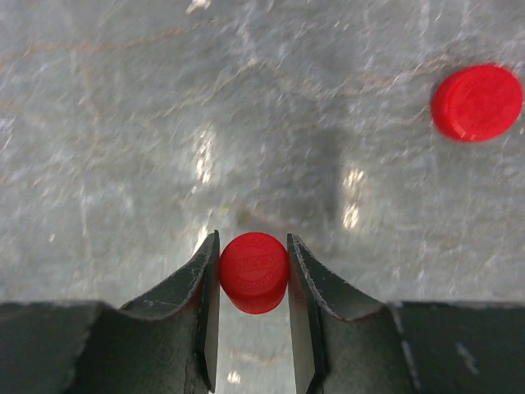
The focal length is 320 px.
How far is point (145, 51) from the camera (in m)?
0.16
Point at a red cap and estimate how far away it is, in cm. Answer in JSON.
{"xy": [254, 268], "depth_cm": 11.5}
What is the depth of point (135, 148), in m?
0.17
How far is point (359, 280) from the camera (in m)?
0.17
